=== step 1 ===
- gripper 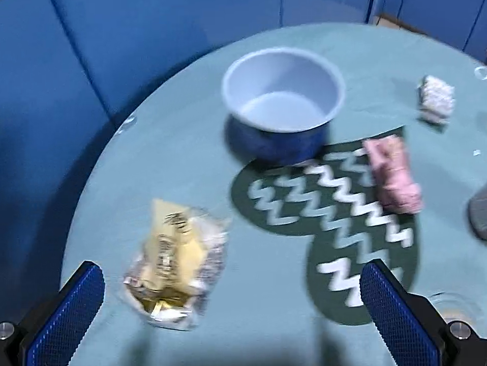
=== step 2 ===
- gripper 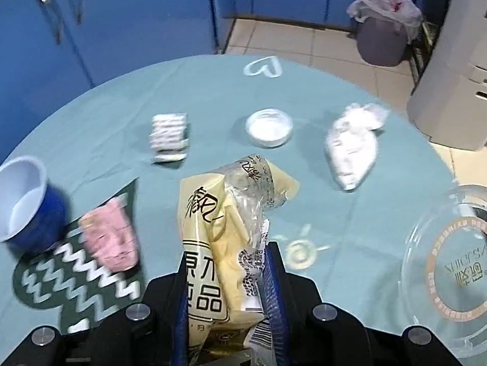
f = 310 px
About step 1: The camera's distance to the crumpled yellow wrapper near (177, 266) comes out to 18 cm.
